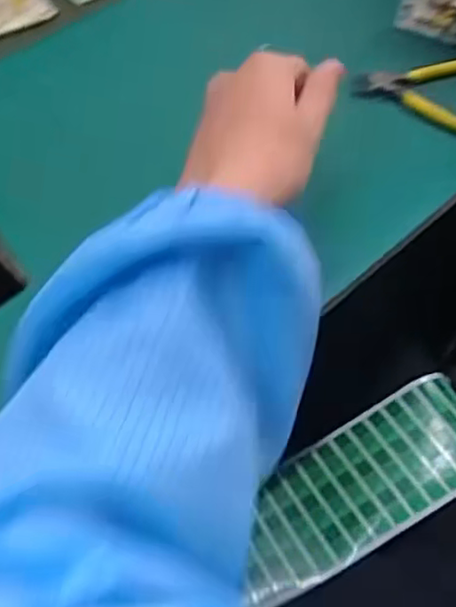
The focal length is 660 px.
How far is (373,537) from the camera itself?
0.52 m

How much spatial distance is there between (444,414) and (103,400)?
39.2 cm

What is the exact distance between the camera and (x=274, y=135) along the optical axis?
0.38 m

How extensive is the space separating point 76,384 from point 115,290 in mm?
46

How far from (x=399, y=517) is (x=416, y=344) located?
1.238ft

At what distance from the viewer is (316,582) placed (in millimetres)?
501

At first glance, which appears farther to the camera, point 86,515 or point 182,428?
point 182,428

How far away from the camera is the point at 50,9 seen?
0.58 metres

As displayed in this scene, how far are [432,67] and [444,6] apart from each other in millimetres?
55

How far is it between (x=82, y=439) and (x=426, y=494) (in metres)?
0.36

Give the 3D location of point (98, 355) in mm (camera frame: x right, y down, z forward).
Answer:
(-57, 23, 287)

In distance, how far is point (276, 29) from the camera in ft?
2.50

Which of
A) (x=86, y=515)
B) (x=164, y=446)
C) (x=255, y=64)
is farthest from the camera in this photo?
(x=255, y=64)

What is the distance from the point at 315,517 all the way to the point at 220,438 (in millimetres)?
289

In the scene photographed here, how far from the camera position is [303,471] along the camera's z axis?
0.55 meters

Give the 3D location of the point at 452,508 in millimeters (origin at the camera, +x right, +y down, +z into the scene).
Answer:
(178, 163, 529)

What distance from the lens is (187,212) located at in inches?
11.78

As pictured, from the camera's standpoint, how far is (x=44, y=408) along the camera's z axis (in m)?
0.28

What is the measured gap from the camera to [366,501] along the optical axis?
537 millimetres

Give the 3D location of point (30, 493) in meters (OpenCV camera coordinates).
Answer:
(-0.074, 0.072, 0.244)

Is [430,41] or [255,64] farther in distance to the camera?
[430,41]

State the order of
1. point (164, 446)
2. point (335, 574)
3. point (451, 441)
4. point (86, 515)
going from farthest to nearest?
1. point (451, 441)
2. point (335, 574)
3. point (164, 446)
4. point (86, 515)

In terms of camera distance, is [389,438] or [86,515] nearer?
[86,515]
